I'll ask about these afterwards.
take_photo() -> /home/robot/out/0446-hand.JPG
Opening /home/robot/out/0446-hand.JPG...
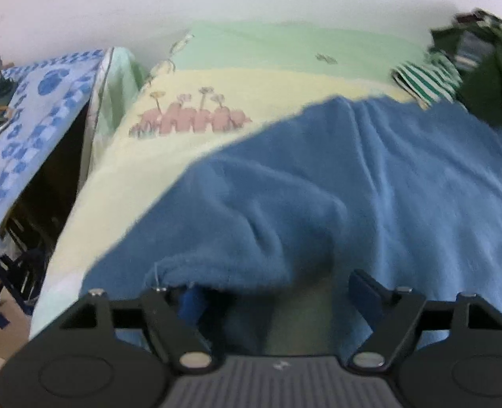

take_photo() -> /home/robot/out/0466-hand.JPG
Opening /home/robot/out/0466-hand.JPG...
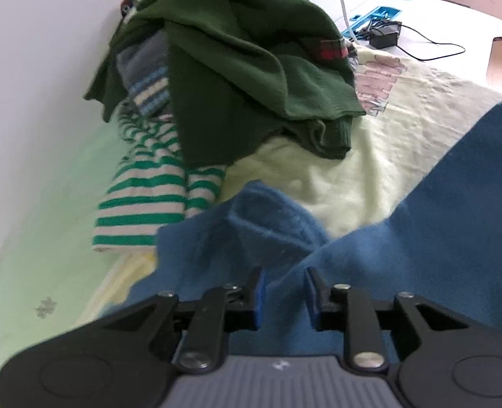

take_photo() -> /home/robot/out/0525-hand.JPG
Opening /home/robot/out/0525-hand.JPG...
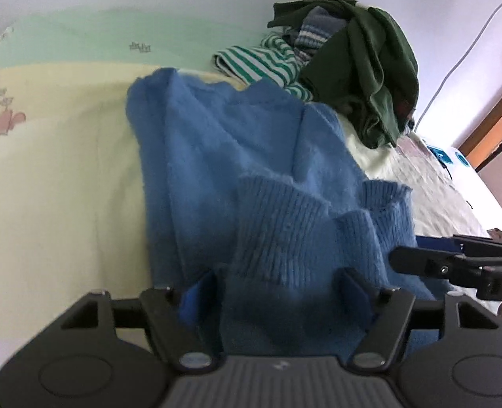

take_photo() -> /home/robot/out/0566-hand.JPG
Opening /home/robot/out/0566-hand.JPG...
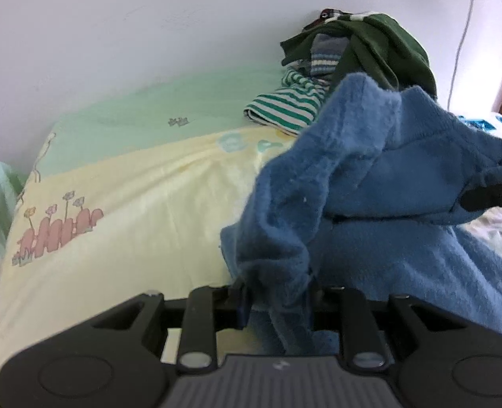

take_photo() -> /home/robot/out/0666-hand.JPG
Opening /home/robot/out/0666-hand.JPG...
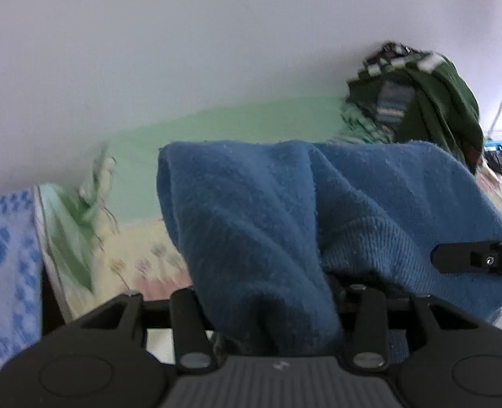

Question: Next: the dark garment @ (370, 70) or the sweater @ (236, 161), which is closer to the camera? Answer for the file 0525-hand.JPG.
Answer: The sweater is in front.

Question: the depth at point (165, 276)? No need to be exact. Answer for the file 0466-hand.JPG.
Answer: The depth is 24 centimeters.

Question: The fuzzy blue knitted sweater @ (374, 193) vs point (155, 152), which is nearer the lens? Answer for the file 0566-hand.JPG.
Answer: It looks like the fuzzy blue knitted sweater @ (374, 193) is nearer.

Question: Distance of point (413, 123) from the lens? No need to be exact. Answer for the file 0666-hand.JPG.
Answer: Around 44 centimeters.

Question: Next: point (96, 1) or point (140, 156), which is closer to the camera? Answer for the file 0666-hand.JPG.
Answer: Point (96, 1) sits closer.

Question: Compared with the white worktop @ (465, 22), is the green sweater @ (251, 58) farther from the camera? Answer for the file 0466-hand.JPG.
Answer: No

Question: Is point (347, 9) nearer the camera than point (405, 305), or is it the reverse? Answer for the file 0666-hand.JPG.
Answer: Point (405, 305) sits closer.

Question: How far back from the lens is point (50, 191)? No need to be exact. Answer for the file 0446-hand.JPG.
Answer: About 40 centimeters.

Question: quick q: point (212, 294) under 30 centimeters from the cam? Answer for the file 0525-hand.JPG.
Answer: Yes

